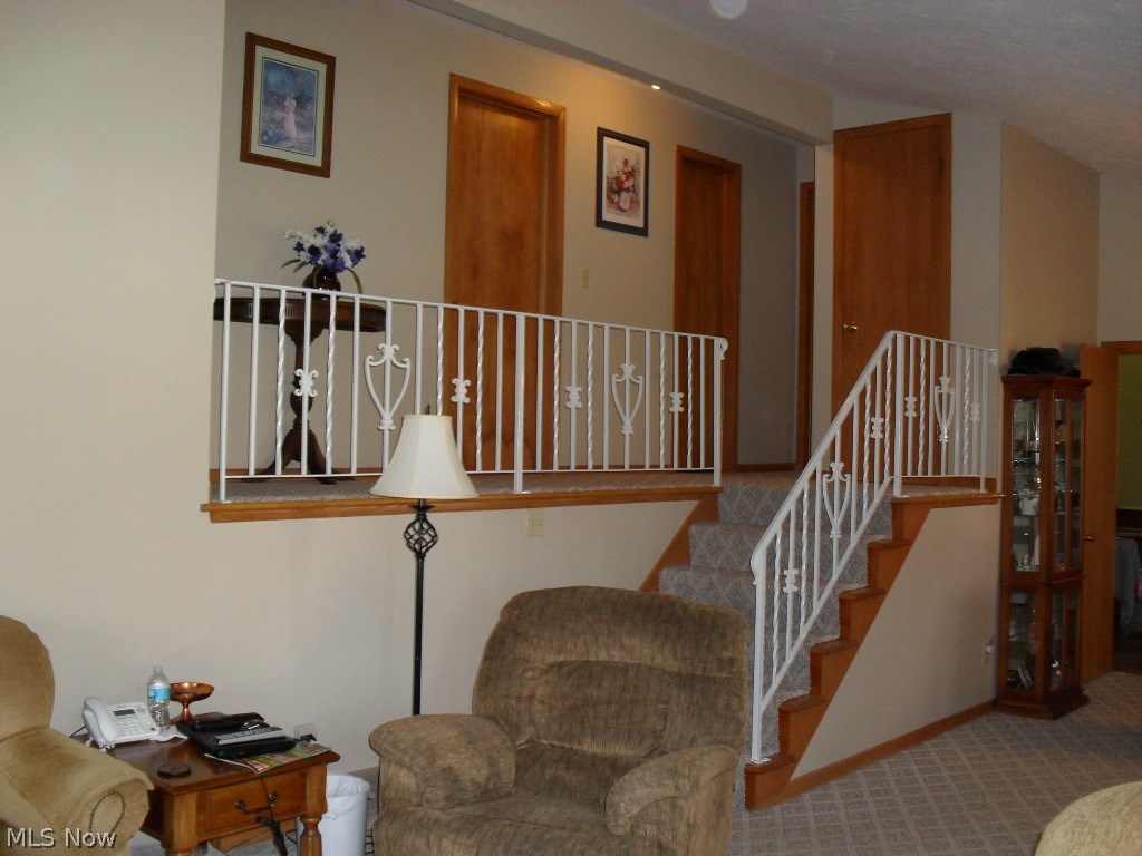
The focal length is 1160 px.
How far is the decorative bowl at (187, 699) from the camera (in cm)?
364.0
